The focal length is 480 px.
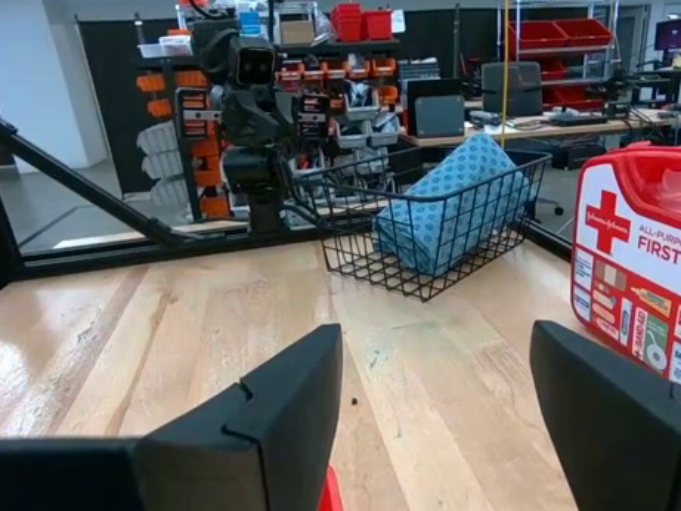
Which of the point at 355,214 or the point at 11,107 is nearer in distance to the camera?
the point at 355,214

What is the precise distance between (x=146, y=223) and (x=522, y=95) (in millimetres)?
3095

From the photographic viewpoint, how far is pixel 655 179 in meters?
0.334

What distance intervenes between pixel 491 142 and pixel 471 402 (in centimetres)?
37.7

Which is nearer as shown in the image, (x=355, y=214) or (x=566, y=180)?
(x=355, y=214)

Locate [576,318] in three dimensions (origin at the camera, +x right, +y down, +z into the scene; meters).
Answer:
(0.234, 0.062, 0.449)

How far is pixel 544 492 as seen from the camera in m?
0.269

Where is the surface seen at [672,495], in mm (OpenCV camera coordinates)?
(42, 31, 56)

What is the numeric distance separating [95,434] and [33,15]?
526.5cm

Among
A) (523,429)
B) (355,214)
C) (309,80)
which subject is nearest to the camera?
(523,429)

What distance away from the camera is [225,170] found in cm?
70.8

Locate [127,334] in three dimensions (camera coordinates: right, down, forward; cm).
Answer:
(-22.2, 8.3, 52.4)

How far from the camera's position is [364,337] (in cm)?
46.5

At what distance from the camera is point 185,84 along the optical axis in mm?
2581

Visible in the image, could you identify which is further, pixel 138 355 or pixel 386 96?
pixel 386 96

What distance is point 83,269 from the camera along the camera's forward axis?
722 millimetres

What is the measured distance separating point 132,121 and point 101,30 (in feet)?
2.353

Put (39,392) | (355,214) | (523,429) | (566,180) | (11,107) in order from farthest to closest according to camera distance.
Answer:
(11,107), (566,180), (355,214), (39,392), (523,429)

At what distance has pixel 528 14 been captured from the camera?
4.772 m

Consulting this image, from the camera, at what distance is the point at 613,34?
4538 mm

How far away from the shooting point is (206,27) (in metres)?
0.601

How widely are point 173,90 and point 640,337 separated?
2.669 m

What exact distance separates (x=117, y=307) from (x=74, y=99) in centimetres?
489.9
